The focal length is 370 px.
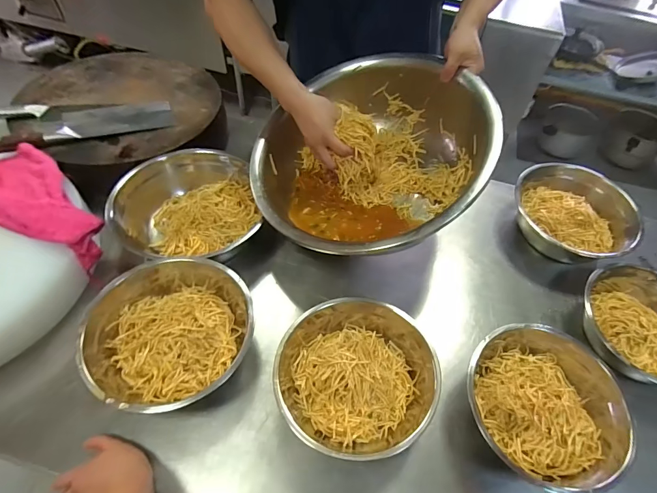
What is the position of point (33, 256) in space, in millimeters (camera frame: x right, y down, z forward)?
(-454, 19, 618)

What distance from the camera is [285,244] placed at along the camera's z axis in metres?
0.743

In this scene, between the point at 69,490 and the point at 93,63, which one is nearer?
the point at 69,490

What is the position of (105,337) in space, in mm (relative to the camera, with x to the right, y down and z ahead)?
(-326, 137, 569)

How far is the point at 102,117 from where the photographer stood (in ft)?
2.657

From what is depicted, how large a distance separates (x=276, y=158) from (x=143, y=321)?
37.8 cm

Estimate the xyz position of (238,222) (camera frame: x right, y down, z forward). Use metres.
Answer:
(-0.170, -0.044, 0.741)

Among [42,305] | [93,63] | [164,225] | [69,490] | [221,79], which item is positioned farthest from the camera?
[221,79]

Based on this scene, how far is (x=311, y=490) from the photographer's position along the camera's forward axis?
489 mm

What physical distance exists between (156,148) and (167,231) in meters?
0.179

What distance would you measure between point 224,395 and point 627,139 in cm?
252.4

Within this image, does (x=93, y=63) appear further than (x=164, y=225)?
Yes

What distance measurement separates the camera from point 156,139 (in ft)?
2.600

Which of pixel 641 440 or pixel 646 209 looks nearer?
pixel 641 440

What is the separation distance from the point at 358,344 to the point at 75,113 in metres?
0.725

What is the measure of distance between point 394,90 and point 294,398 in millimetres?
628

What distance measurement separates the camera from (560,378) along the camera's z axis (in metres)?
0.550

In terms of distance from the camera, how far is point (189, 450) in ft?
1.658

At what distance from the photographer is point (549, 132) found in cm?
204.9

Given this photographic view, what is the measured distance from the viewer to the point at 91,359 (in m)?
0.547

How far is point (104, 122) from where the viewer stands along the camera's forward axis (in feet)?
2.637

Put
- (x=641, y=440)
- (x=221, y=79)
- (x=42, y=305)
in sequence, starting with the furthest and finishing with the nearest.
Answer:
(x=221, y=79) > (x=42, y=305) > (x=641, y=440)

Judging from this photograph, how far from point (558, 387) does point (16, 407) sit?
800 mm
